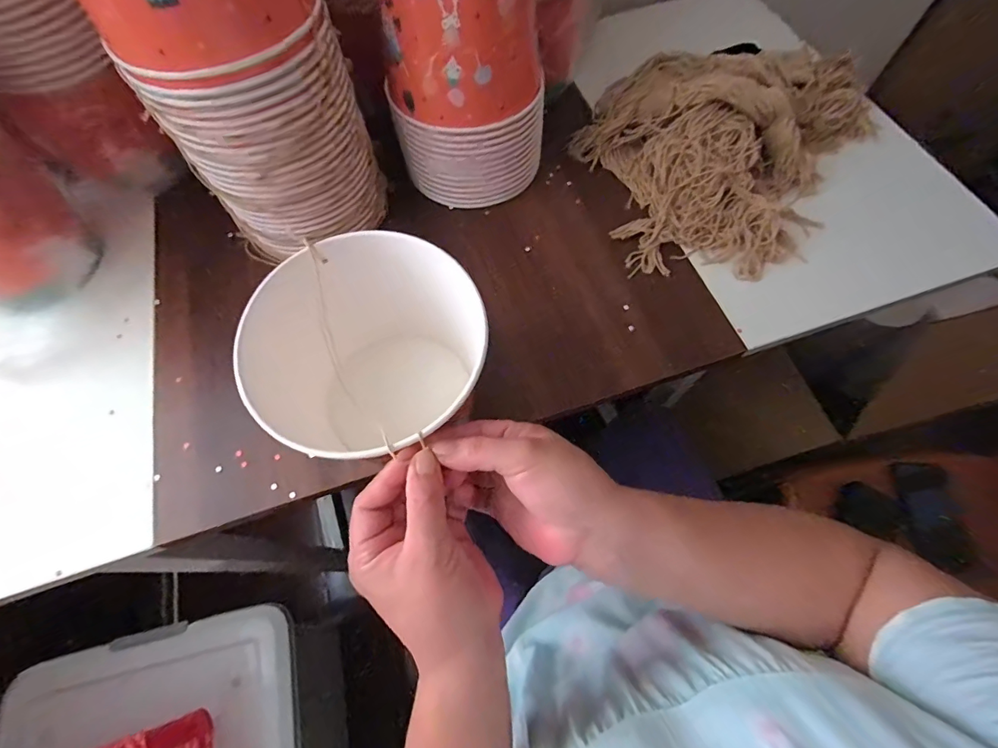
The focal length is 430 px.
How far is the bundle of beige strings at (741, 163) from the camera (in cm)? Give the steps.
Opposite edges: (574, 134), (872, 134)
Actual size ~ 33.3 cm
Size in the image = 872 - 574 = 298 px
Distance = focal length * actual size / size in the image = 430 * 33.3 / 298 = 48.1 cm
